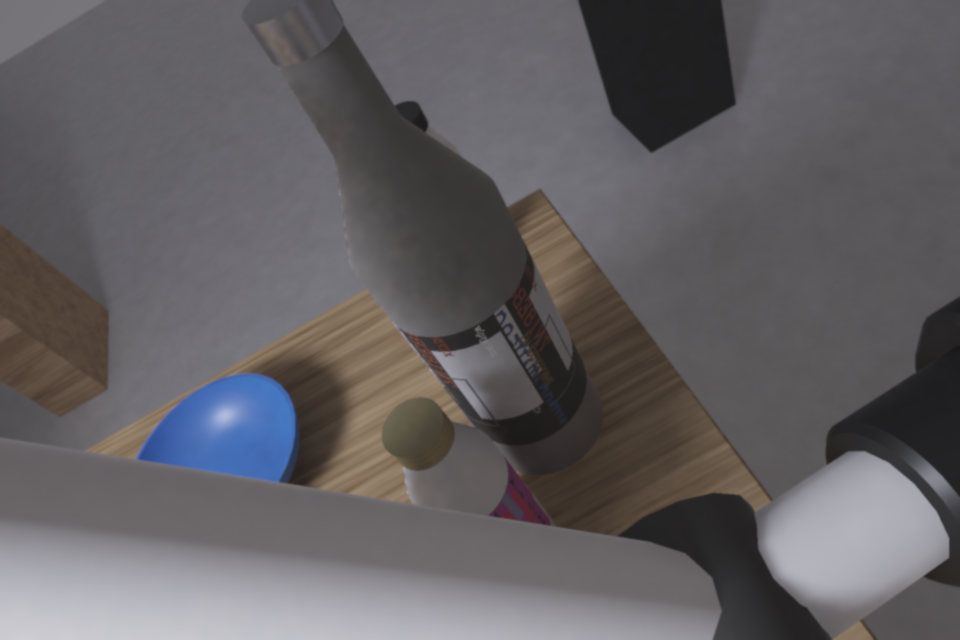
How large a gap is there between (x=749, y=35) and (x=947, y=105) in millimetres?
535

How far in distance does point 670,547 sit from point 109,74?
12.603 ft

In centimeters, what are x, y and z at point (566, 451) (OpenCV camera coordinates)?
(5.1, 7.7, 43.2)

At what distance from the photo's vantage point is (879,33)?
169.8 centimetres

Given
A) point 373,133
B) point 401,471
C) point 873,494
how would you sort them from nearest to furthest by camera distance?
point 873,494, point 373,133, point 401,471

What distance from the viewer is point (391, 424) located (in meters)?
0.329

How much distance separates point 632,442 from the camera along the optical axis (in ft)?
1.437

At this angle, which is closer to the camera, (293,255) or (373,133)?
(373,133)

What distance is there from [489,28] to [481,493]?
2272 millimetres

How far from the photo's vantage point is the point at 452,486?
33.2 centimetres

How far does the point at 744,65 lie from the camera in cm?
180.6

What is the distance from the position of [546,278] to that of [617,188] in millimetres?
1238

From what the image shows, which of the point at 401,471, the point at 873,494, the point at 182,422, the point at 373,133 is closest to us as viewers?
the point at 873,494

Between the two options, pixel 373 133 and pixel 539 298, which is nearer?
pixel 373 133

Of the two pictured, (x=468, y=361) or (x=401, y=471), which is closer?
(x=468, y=361)

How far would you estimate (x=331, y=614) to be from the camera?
164 millimetres

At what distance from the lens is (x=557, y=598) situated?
0.611ft

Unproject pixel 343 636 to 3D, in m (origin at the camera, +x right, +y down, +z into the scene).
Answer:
(-0.031, 0.072, 0.166)

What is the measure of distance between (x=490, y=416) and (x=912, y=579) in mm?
216

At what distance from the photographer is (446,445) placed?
322 millimetres

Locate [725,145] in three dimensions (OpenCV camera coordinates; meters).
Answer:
(0.558, -0.397, 1.670)

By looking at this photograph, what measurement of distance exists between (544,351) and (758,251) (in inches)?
48.00

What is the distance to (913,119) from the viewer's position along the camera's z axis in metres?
1.514
